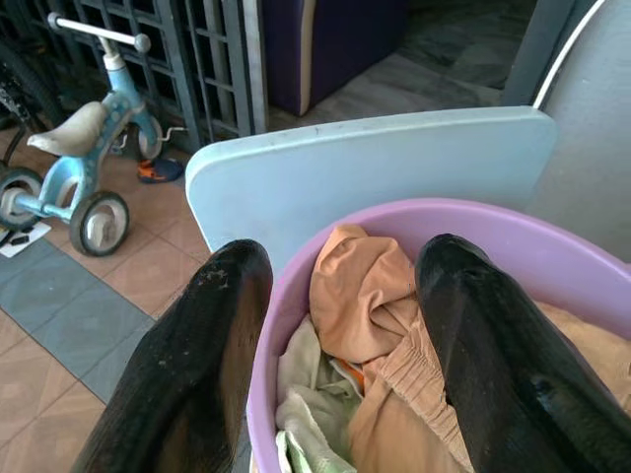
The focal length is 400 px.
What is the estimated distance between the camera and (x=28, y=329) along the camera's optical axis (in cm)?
93.5

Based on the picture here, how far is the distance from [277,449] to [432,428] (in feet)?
0.31

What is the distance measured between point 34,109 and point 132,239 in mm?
509

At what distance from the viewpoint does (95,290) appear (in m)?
1.00

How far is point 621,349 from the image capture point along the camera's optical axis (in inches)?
11.00

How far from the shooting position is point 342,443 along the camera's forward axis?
256 millimetres

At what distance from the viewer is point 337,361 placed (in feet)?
1.04

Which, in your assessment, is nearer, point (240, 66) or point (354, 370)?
point (354, 370)

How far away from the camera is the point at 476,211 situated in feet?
1.26

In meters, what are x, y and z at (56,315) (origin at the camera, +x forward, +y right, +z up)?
(0.957, -0.629, -0.198)

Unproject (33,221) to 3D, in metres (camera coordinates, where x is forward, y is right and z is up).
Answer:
(1.105, -0.792, 0.037)

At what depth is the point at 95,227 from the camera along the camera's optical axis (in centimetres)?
99.7

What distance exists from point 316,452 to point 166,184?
45.80 inches

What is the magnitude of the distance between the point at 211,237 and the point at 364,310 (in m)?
0.17

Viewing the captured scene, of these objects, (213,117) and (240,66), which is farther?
(213,117)

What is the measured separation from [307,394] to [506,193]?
0.33 m

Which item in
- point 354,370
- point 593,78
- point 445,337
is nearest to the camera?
point 445,337

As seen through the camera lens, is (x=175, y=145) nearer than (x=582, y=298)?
No

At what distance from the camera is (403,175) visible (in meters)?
0.40

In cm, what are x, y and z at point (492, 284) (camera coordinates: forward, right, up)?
(7.1, 3.2, -0.9)

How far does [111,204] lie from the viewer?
1.03 meters

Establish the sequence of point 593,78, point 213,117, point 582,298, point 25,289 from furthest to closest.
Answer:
point 213,117 > point 25,289 > point 593,78 > point 582,298

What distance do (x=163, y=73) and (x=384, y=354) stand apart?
3.897 ft
